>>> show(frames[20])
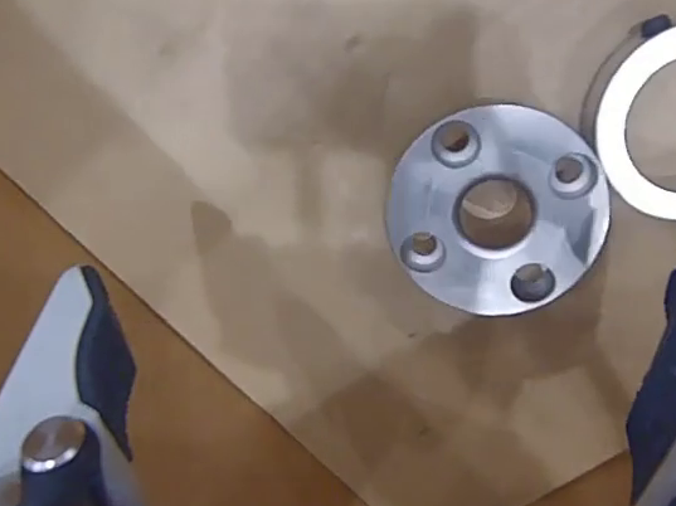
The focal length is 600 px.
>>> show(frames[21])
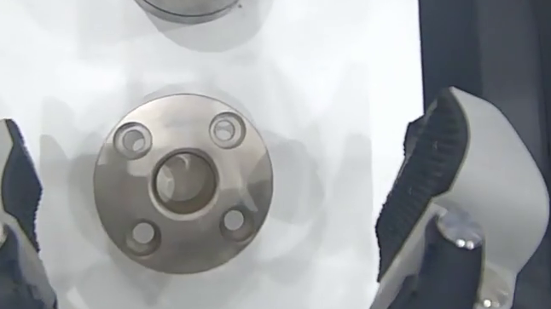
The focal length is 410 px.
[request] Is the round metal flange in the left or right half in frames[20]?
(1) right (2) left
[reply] 1
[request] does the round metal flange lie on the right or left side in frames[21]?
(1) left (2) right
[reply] 1
